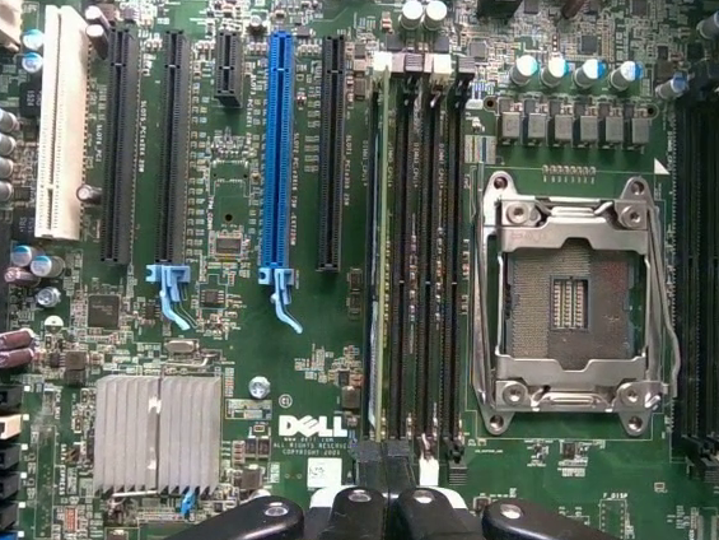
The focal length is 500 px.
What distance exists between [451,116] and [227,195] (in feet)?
0.307

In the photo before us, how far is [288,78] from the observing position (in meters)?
0.191

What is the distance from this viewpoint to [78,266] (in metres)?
0.194

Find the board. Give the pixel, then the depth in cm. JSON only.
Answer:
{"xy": [244, 380], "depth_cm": 19.5}

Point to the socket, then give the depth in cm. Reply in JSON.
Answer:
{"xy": [570, 294], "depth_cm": 19.8}

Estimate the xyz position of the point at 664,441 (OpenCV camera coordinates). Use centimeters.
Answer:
(12.3, 6.9, 20.0)

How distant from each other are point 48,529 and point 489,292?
19.4cm

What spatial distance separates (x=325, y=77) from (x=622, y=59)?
12.3 cm

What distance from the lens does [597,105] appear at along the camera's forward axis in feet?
0.666

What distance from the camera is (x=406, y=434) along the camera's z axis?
19.2 centimetres

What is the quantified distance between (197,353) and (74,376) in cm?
4.8

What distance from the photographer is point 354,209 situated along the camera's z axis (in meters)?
0.199

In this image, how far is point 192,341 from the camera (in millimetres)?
194

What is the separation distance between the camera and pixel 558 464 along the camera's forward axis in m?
0.198

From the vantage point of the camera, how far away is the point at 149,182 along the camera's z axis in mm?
196

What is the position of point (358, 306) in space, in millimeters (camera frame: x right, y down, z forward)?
(-1, 14, 198)
